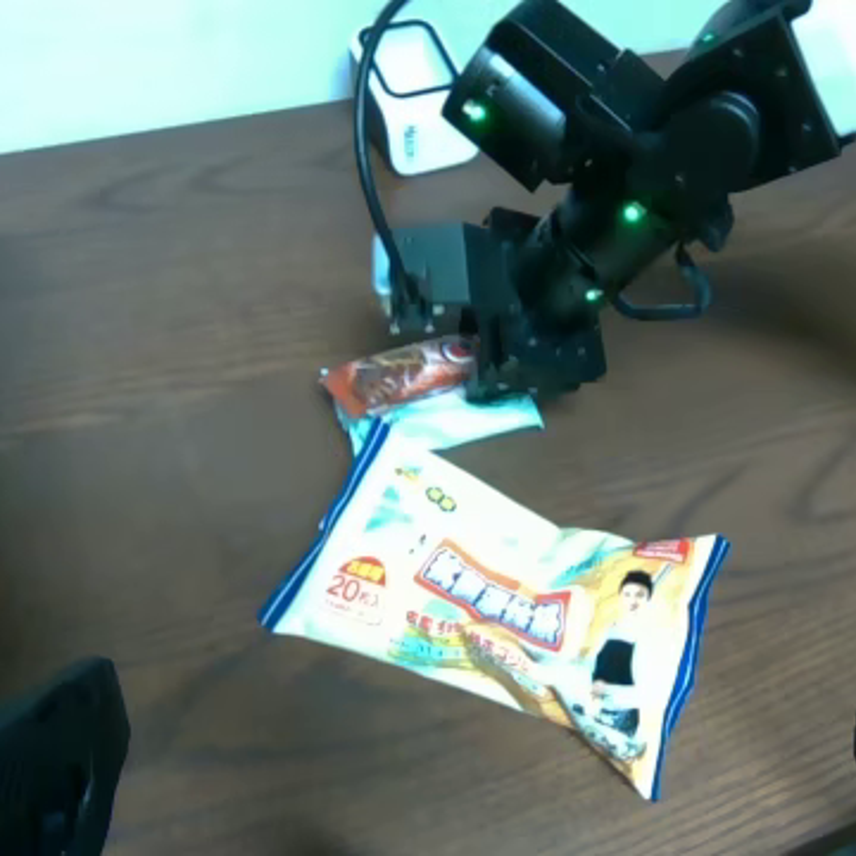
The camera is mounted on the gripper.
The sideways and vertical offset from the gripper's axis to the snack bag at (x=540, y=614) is 28mm right and 188mm down.
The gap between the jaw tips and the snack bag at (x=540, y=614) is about 310mm.
